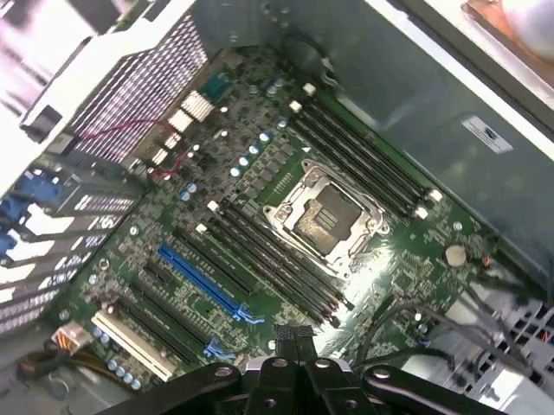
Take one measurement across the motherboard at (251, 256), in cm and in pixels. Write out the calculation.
True size ≈ 26.0 cm
Opposite edges: (135, 160), (358, 344)
Size in the image = √((358 − 135)² + (344 − 160)²) = 289 px
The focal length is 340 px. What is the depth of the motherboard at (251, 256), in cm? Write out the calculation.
Depth = focal length × true size ÷ size in the image = 340 × 26.0 ÷ 289 = 30.6 cm
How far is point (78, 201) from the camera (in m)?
0.218
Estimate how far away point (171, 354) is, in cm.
31.3
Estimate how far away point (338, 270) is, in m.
0.316
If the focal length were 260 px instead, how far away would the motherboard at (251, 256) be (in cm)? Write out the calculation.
Depth = focal length × true size ÷ size in the image = 260 × 26.0 ÷ 289 = 23.4 cm
